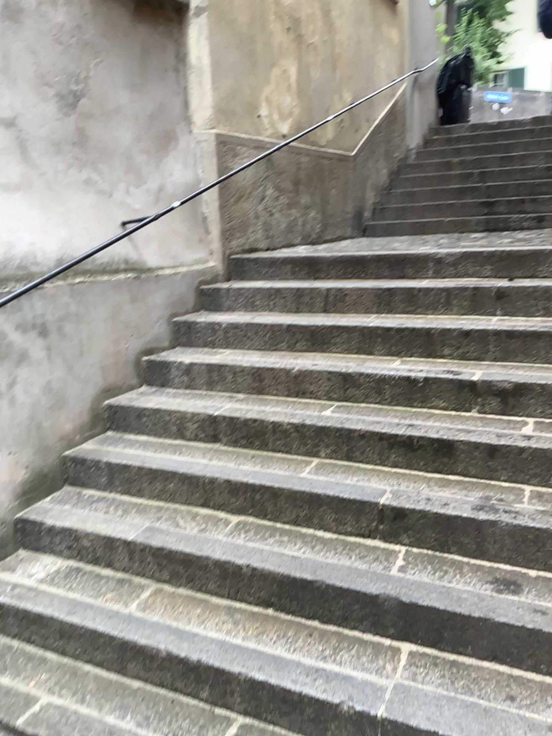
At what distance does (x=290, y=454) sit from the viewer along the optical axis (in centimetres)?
264

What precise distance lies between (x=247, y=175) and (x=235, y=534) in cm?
267

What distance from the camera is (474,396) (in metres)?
2.64

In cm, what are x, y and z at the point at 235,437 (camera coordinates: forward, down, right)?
(283, 36, -18)

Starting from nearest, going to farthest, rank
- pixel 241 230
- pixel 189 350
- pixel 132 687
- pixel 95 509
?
1. pixel 132 687
2. pixel 95 509
3. pixel 189 350
4. pixel 241 230

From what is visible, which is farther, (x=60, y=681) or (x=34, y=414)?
(x=34, y=414)

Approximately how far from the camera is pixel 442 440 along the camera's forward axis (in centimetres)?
240

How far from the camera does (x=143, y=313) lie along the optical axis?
11.1 feet

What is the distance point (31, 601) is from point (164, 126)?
2659 mm

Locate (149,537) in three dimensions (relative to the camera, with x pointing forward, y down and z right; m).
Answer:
(2.35, 0.68, -0.48)

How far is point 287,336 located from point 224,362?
41 cm

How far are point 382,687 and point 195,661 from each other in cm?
58

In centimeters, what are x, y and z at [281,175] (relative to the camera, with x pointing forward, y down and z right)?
(459, -138, 5)

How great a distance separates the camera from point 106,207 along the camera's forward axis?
321 centimetres

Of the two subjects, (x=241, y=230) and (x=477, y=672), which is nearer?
(x=477, y=672)

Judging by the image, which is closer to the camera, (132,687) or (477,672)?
(477,672)

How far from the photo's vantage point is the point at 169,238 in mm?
3621

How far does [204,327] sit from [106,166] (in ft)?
3.29

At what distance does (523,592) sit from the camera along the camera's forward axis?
1.91m

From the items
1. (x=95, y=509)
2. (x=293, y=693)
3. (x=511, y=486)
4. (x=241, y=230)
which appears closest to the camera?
(x=293, y=693)

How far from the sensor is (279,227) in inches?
182

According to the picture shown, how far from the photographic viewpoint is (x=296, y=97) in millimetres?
4859

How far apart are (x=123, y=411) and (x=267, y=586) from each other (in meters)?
1.29
